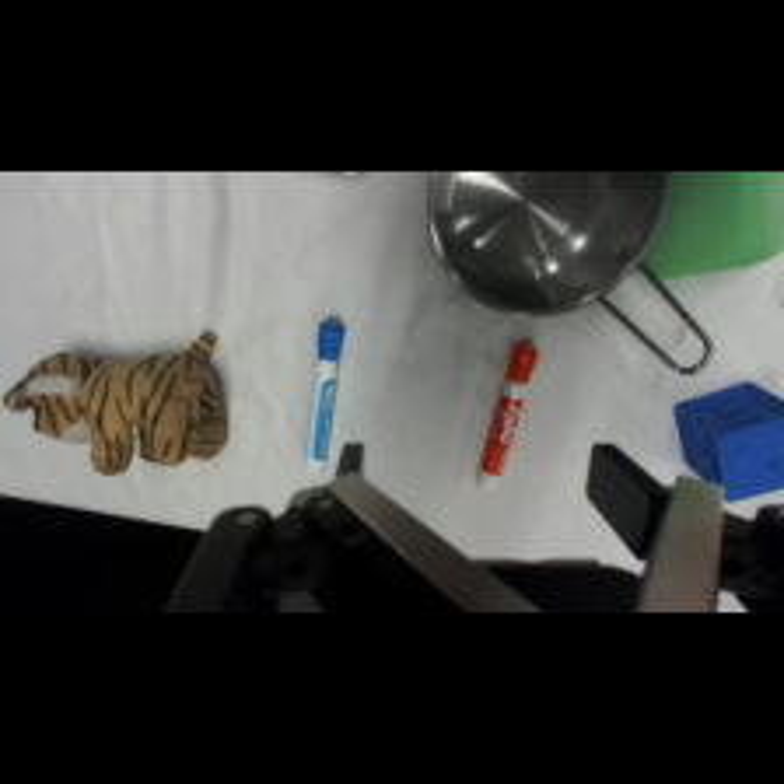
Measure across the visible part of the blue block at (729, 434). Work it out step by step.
Real size ≈ 7.8 cm
Opposite edges: (729, 390), (729, 498)
Apparent size = 498 − 390 = 108 px
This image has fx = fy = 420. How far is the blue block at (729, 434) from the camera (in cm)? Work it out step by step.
Depth = focal length × real size ÷ apparent size = 420 × 7.8 ÷ 108 = 30.3 cm
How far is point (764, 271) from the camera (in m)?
0.29
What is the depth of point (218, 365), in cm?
32.4
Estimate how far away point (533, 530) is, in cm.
37.0
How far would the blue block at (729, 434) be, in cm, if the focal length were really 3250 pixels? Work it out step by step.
Depth = focal length × real size ÷ apparent size = 3250 × 7.8 ÷ 108 = 234.7 cm
